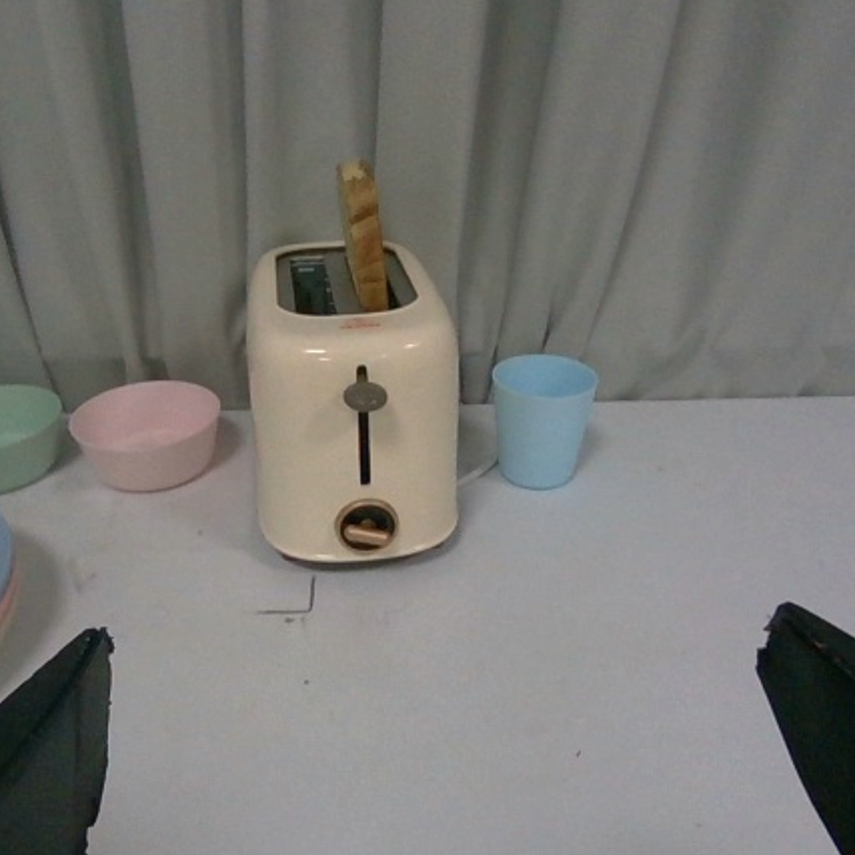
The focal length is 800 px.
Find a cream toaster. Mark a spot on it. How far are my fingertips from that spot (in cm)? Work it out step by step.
Where the fingertips would meet: pixel (401, 633), depth ≈ 10.0 cm
Cream toaster: pixel (353, 389), depth ≈ 44.1 cm
Ahead = object depth - fingertip depth = 44.1 - 10.0 = 34.1 cm
Right of the fingertips ≈ 0.0 cm
Down from the fingertips ≈ -5.8 cm
Straight-line distance = √(ahead² + right² + down²) = √(34.1² + 0.0² + (-5.8)²) = 34.6 cm
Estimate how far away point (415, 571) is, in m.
0.522
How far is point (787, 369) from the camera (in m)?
0.704
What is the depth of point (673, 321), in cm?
67.2
